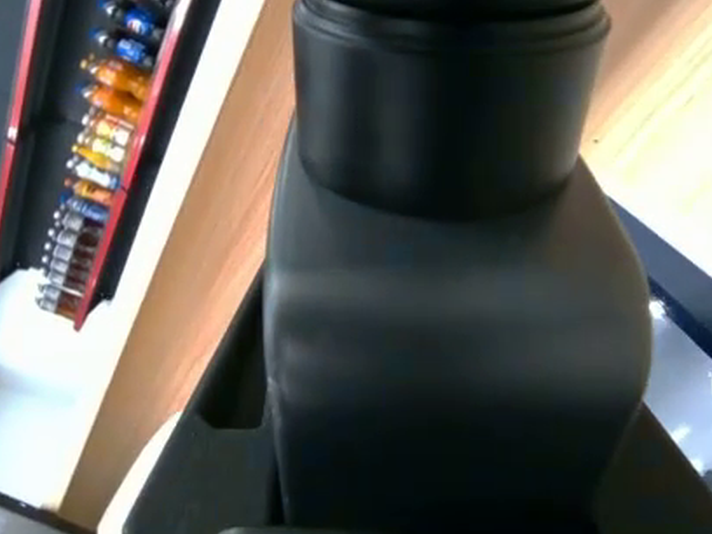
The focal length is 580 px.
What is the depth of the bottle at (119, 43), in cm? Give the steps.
Real size ≈ 21.8 cm
Endpoints: (92, 30), (154, 61)
Size in pixels = √((154 - 92)² + (61 - 30)²) = 69 px
Depth = focal length × real size / size in pixels = 580 × 21.8 / 69 = 183.2 cm
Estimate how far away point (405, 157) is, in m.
0.058
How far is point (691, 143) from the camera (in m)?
0.220
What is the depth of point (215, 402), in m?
0.086
